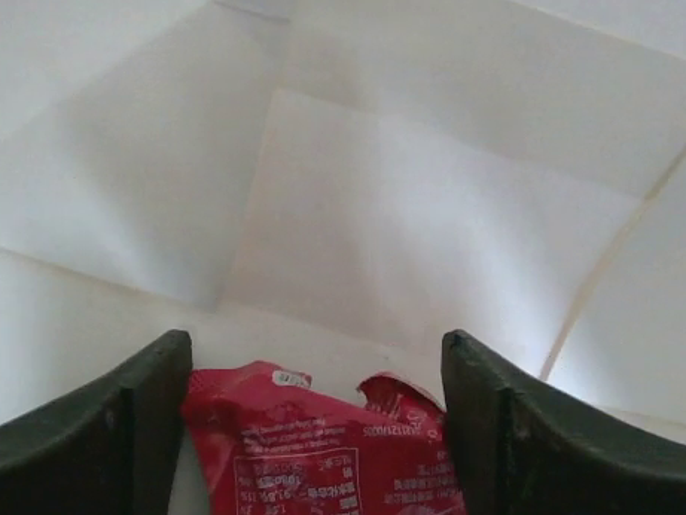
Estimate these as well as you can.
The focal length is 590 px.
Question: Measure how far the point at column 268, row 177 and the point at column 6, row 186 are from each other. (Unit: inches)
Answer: About 2.9 inches

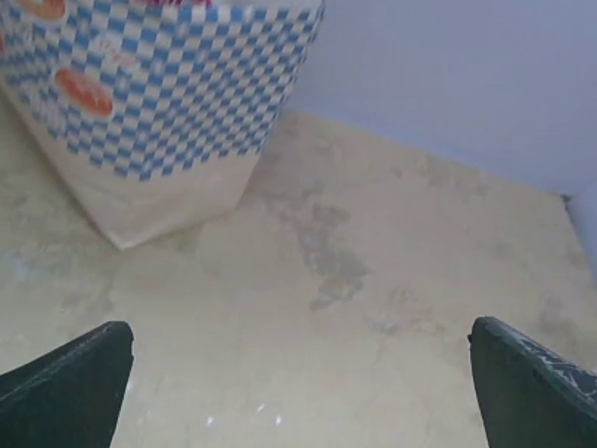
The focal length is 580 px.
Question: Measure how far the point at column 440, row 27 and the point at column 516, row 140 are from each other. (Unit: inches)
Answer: About 11.5 inches

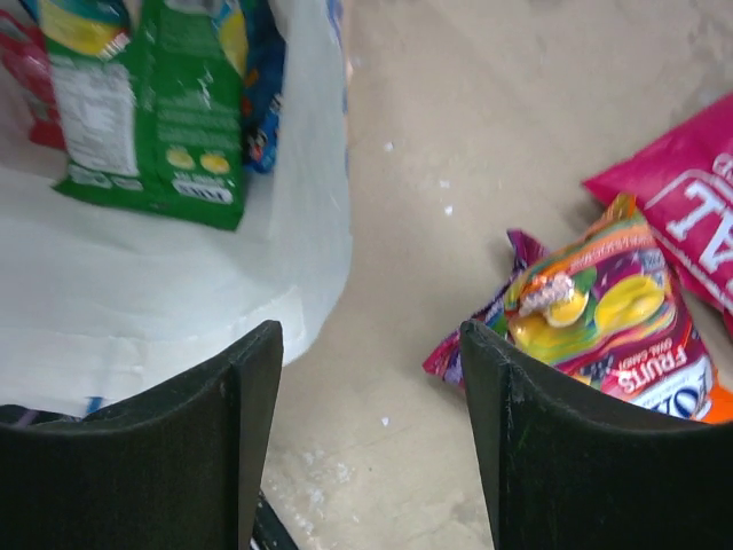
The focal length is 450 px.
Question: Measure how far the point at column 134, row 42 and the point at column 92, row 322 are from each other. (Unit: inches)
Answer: About 7.7 inches

